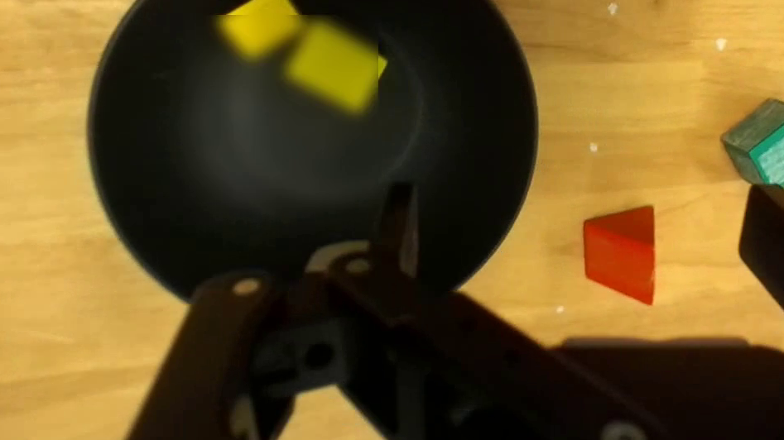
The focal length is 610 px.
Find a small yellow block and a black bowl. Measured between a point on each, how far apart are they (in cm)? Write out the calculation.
Small yellow block: pixel (259, 25), depth ~ 26.5 cm
Black bowl: pixel (244, 175), depth ~ 29.0 cm
Offset across the image ~ 6.9 cm
Depth offset = 29.0 - 26.5 = 2.5 cm
Straight-line distance = sqrt(offset across the image**2 + depth offset**2) = sqrt(6.9**2 + 2.5**2) = 7.3 cm
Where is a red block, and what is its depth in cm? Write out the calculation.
Location: (619, 233)
Opposite edges: (619, 213), (619, 291)
Span in pixels = 291 - 213 = 78 px
Real span ~ 4.6 cm
Depth = focal length * real span / span in pixels = 610 * 4.6 / 78 = 36.0 cm
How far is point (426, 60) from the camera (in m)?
0.294
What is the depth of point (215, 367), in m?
0.087
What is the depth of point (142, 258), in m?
0.231
